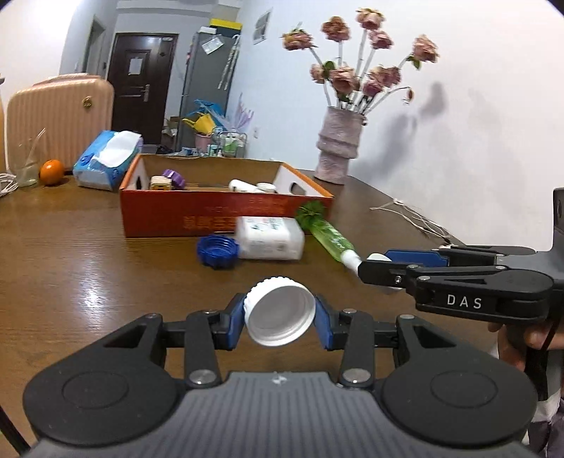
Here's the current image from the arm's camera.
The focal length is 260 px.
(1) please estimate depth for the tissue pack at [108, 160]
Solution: Approximately 425 millimetres.
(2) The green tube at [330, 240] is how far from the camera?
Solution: Approximately 391 millimetres.
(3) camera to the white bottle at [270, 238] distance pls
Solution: Approximately 329 millimetres.
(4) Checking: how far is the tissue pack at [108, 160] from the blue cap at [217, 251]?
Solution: Approximately 333 millimetres.
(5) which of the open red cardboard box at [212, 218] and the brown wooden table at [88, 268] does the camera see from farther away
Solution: The open red cardboard box.
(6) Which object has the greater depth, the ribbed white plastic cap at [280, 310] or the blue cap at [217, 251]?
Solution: The blue cap.
